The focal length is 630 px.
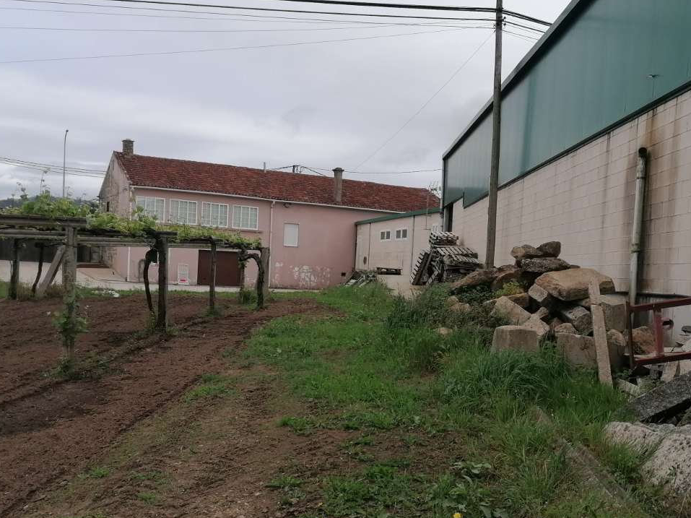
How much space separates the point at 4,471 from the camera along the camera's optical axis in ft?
15.8

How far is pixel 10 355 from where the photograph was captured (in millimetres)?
9932

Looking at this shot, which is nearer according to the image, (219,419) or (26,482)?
(26,482)

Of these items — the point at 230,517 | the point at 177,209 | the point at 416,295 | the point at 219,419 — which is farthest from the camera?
the point at 177,209

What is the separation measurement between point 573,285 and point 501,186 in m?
7.83

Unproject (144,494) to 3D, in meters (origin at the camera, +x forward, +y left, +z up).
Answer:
(4.21, 1.32, -1.56)

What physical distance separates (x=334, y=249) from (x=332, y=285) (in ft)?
6.36

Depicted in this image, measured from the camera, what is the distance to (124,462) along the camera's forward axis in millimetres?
5010

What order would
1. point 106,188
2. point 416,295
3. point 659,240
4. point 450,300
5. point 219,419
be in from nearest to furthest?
point 219,419 → point 659,240 → point 450,300 → point 416,295 → point 106,188

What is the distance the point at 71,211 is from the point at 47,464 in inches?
212

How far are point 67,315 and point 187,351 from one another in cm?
238

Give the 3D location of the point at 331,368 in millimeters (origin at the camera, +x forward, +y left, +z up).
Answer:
(8012, 170, -1404)

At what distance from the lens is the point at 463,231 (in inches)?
792

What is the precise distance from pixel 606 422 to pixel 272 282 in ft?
92.4

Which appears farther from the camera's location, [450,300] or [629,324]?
[450,300]

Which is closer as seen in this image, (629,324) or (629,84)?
(629,324)

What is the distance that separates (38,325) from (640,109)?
1179 centimetres

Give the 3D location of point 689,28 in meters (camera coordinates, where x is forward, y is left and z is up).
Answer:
(7.61, -4.22, 2.82)

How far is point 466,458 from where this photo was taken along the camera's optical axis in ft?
14.4

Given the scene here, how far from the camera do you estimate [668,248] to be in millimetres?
7686

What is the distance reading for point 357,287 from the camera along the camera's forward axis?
79.2 ft

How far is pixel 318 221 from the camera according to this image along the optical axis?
33.5 m

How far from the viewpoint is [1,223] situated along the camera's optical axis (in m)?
9.09
